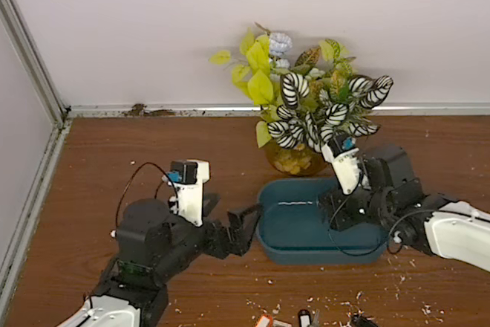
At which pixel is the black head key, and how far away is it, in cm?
(362, 323), 91.3 cm
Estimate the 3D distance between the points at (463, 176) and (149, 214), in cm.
70.9
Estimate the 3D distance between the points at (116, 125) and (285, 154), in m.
0.43
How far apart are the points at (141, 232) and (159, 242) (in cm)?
3.7
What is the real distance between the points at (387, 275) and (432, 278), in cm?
8.3
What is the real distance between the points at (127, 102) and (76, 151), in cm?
17.5
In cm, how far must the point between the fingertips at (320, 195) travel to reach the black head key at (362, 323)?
22.8
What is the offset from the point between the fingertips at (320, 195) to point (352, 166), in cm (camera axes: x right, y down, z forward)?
4.4, -5.4, -9.8
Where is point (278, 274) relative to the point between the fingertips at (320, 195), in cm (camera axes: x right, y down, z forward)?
-7.5, 14.4, 2.3
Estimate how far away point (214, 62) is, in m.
1.03
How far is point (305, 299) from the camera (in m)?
0.94
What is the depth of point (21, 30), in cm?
108.0
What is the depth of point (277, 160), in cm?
112.5
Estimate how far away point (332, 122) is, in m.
0.91
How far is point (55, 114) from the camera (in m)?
1.26
